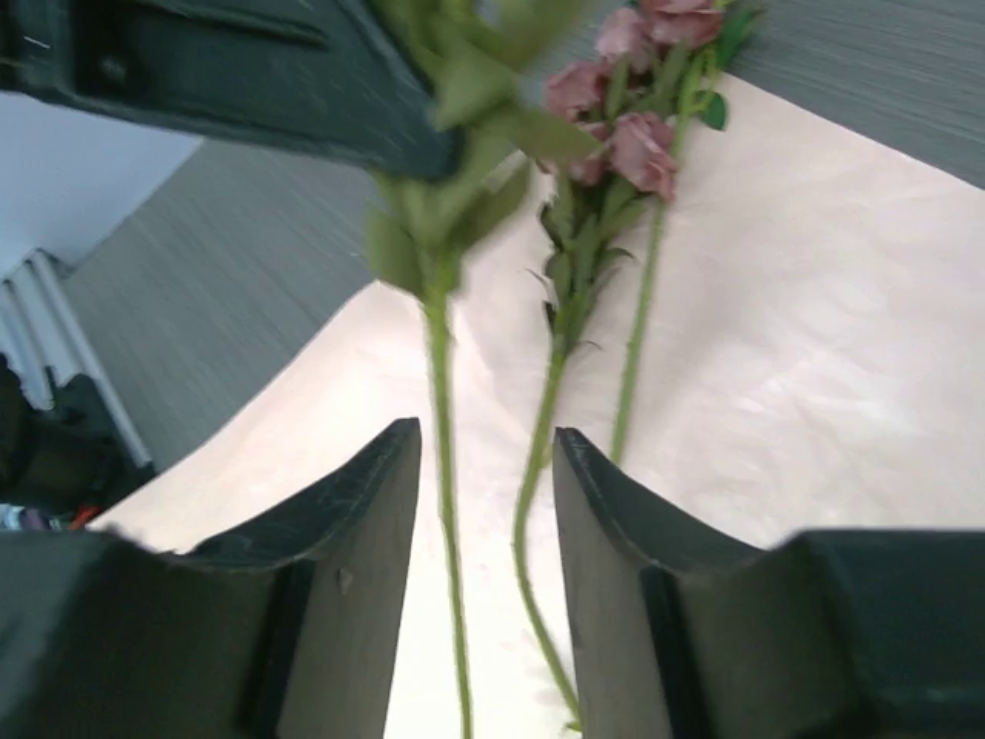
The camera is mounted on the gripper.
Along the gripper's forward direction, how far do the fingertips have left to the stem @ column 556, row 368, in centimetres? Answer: about 13.9 centimetres
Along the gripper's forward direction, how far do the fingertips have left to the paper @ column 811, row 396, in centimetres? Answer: about 10.0 centimetres
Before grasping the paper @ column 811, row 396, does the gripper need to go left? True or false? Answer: false
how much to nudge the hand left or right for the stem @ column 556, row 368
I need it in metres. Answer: right 0.037 metres
